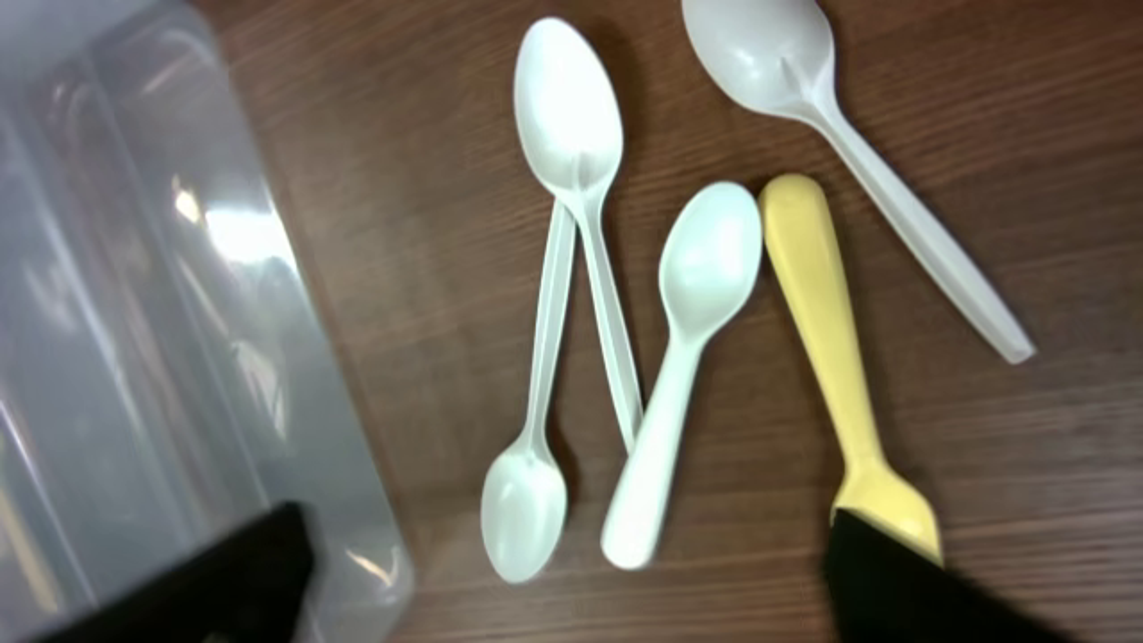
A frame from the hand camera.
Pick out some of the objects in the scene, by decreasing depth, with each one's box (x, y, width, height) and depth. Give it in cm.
clear plastic container: [0, 0, 413, 643], 29.9 cm
white plastic spoon: [480, 202, 95, 380], 25.0 cm
white plastic spoon: [514, 18, 129, 432], 21.3 cm
white plastic spoon: [602, 182, 161, 388], 20.6 cm
white plastic spoon: [682, 0, 354, 364], 19.0 cm
yellow plastic spoon: [759, 175, 182, 389], 18.9 cm

